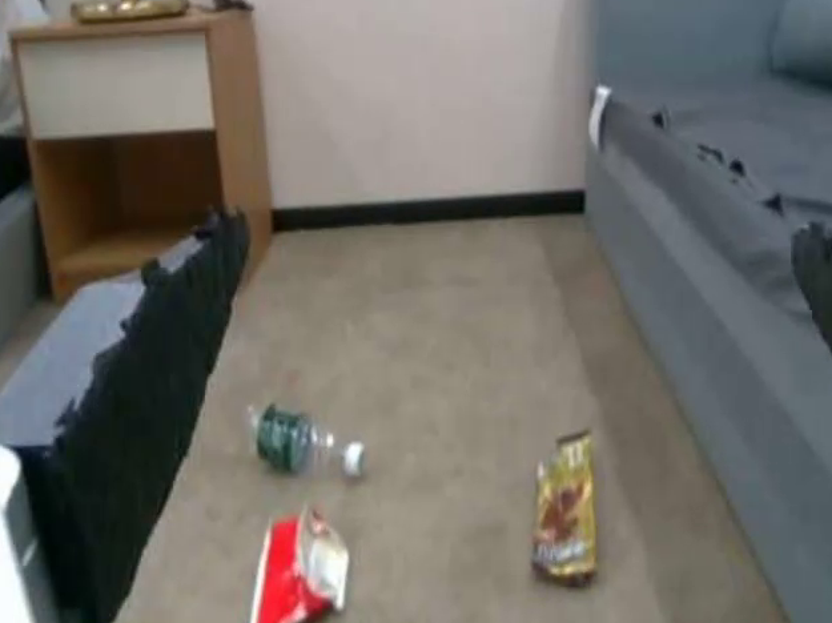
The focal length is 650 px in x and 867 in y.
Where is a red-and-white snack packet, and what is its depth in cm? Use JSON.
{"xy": [302, 570], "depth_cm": 71.6}
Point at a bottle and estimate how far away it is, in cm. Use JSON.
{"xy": [294, 446], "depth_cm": 87.6}
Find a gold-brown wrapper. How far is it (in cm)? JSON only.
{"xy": [565, 539], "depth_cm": 75.8}
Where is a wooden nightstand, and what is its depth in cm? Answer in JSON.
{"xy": [143, 111], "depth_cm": 127.7}
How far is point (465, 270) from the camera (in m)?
1.430
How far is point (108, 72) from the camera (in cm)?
125.6
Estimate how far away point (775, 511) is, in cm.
64.6
